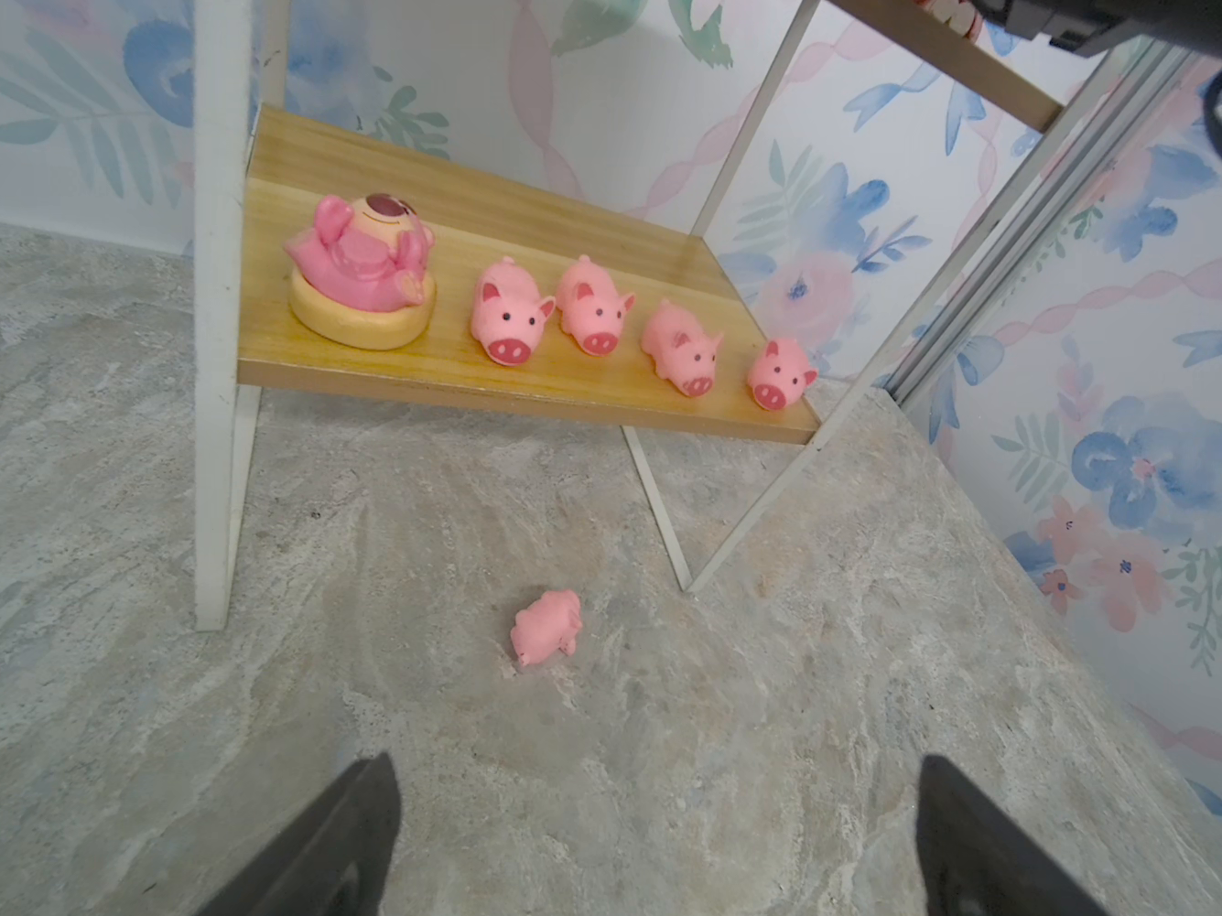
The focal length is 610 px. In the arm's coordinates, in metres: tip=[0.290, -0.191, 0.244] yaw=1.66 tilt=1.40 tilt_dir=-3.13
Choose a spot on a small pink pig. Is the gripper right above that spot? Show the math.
Small pink pig: pixel (510, 314)
Where the gripper would land: below the picture
Offset right in the picture ≈ -0.045 m
Offset up in the picture ≈ 0.186 m
Picture right, in the arm's axes = (cos(yaw), sin(yaw)) = (cos(1.66), sin(1.66)) = (-0.089, 0.996)
Picture up, in the arm's axes = (-sin(yaw), cos(yaw)) = (-0.996, -0.089)
Move = offset right × picture right + offset up × picture up = -0.045 × (-0.089, 0.996) + 0.186 × (-0.996, -0.089) = (-0.181, -0.061) m
Goal = tip + move = (0.290, -0.191) + (-0.181, -0.061) = (0.109, -0.252) m
Distance to move = √((-0.181)² + (-0.061)²) = 0.191 m
Lined up (within 0.02 m)? 0.191 ≥ 0.02, so no
